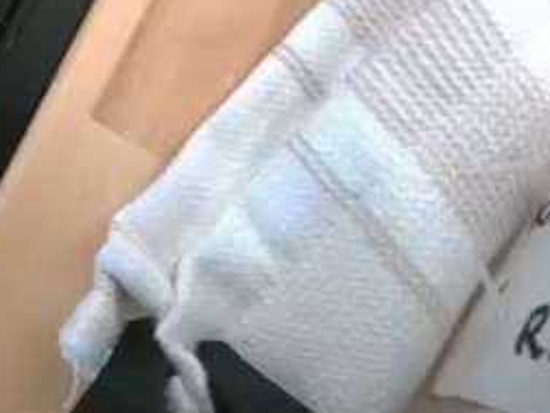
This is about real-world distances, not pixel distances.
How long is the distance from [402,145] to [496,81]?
18 mm

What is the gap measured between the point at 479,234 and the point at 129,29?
2.60 inches

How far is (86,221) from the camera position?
92 mm

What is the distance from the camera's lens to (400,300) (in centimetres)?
11.6

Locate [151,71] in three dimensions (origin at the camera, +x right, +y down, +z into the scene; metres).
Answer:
(-0.017, -0.018, 0.095)

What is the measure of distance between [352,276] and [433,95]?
31mm

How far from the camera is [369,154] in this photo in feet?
0.38

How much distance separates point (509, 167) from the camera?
12.4 centimetres

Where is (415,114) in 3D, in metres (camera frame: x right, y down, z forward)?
(0.021, -0.014, 0.117)

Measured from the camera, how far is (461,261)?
12.2 cm

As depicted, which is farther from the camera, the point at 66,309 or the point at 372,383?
the point at 372,383

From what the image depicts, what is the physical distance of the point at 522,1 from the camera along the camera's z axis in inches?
4.84

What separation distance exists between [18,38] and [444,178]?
0.07 meters

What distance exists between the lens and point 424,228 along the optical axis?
0.383 feet

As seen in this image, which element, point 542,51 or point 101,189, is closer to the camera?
point 101,189

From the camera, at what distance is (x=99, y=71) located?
0.09 metres

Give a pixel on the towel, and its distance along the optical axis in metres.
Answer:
[398, 136], 0.116 metres
